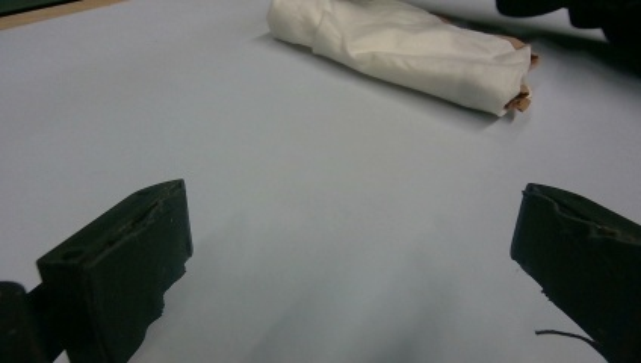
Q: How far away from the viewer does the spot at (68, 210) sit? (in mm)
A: ~156 millimeters
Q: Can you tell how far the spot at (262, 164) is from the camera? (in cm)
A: ~18.5 centimeters
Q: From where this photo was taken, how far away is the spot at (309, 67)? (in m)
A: ~0.268 meters
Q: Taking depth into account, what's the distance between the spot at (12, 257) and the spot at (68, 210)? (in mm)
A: ~27 millimeters
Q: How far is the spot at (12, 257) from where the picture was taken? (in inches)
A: ~5.4 inches
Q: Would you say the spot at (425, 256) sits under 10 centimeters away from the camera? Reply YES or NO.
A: NO
